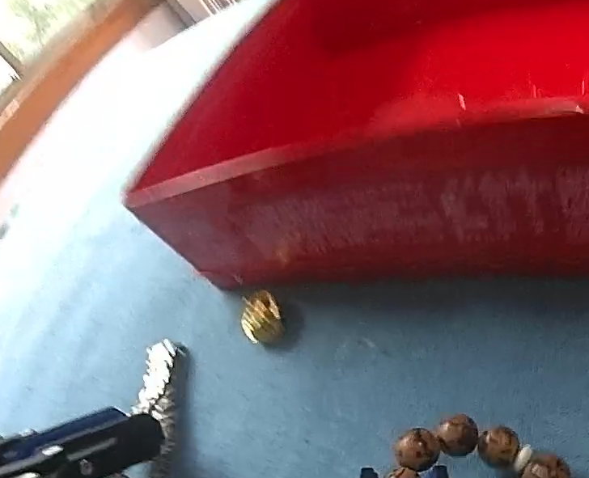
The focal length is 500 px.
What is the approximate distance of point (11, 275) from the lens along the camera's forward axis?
1.745ft

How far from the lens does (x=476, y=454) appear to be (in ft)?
0.413

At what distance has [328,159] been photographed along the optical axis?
0.483ft

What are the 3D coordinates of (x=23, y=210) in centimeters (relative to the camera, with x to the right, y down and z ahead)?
(-42.6, -6.7, 70.2)

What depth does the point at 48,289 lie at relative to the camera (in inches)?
16.11

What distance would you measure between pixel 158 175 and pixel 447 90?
15.3cm

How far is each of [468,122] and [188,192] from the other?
0.355ft

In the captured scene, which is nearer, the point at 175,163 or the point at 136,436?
the point at 136,436

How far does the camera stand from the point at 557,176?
11.7 cm

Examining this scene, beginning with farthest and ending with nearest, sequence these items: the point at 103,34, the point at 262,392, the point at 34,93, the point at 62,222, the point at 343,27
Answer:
1. the point at 103,34
2. the point at 34,93
3. the point at 62,222
4. the point at 343,27
5. the point at 262,392

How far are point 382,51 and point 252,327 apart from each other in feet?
0.716

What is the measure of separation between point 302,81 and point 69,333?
234 millimetres

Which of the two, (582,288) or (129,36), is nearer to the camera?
(582,288)

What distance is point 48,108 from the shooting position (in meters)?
1.520

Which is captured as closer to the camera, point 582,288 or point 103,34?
point 582,288

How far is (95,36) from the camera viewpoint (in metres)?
1.666

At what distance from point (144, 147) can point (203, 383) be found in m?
0.330

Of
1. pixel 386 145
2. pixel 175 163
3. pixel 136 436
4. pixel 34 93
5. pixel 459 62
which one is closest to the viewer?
pixel 386 145

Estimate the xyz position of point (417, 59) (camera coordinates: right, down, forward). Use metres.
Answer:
(0.070, -0.116, 0.293)

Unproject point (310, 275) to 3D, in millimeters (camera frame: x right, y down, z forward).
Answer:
(7, 15, 206)

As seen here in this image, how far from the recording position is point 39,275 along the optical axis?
454 millimetres

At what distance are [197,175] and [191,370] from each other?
9.2cm

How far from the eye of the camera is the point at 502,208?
5.29 inches
